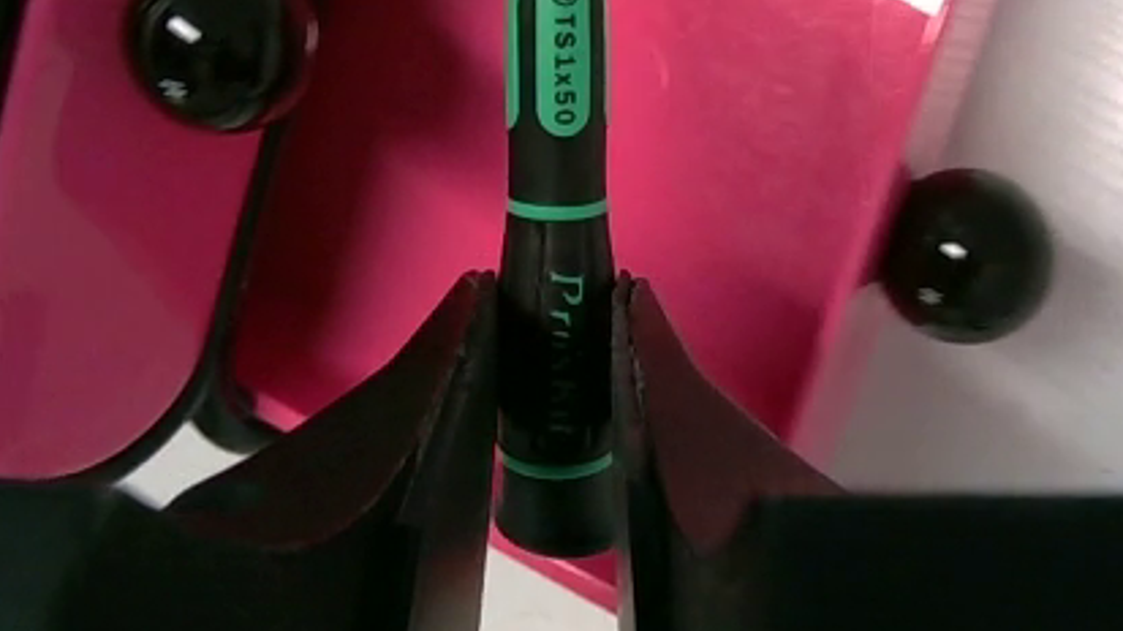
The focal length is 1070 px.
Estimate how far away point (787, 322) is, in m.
0.210
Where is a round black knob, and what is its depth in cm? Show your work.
Position in the image: (221, 31)
Endpoints: (131, 10), (306, 69)
Size in the image = √((306 - 131)² + (69 - 10)²) = 185 px
True size ≈ 2.8 cm
Depth = focal length × true size / size in the image = 1070 × 2.8 / 185 = 16.2 cm
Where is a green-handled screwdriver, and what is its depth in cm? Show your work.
Position in the image: (556, 284)
Endpoints: (509, 36), (604, 37)
Size in the image = √((604 - 509)² + (37 - 36)²) = 95 px
True size ≈ 1.2 cm
Depth = focal length × true size / size in the image = 1070 × 1.2 / 95 = 13.5 cm
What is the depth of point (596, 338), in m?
0.140
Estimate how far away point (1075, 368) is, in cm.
24.4
